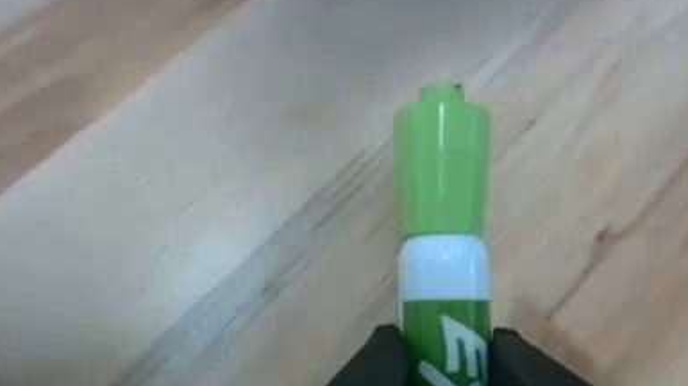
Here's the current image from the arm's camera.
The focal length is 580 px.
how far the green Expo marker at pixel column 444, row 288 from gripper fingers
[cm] The green Expo marker at pixel column 444, row 288 is 1.8 cm away.
